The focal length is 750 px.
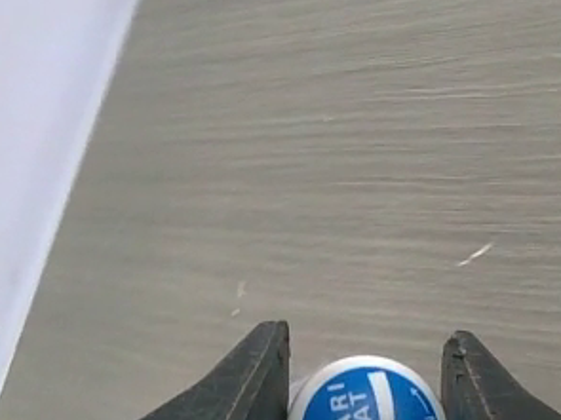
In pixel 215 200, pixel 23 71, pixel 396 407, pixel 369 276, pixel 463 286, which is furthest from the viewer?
pixel 23 71

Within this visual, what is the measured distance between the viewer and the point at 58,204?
74.4 cm

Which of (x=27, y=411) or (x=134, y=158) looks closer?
(x=27, y=411)

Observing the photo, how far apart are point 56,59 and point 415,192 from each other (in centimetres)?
45.5

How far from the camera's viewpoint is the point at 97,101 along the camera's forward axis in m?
0.77

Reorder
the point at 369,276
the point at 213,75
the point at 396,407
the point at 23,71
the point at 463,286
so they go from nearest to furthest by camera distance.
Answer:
the point at 396,407 < the point at 463,286 < the point at 369,276 < the point at 213,75 < the point at 23,71

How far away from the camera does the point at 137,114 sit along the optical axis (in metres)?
0.72

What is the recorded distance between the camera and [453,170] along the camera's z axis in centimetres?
49.0

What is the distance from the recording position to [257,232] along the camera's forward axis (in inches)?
22.58

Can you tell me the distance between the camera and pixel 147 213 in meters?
0.66

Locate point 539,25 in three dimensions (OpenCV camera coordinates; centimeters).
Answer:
(17.5, -12.5, 49.4)

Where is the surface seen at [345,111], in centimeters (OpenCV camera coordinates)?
(5.0, -7.4, 56.8)

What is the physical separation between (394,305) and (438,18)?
0.722 feet

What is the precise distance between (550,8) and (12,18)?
51.3cm

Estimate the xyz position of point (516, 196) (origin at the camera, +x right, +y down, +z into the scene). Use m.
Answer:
(0.148, -0.009, 0.455)

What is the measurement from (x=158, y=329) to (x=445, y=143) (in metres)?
0.27

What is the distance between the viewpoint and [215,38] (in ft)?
2.28

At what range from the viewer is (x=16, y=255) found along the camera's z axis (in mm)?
766

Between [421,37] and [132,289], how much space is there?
308 mm

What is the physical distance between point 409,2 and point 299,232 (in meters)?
0.20

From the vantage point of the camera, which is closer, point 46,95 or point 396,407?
point 396,407

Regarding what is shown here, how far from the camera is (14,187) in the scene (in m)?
0.77
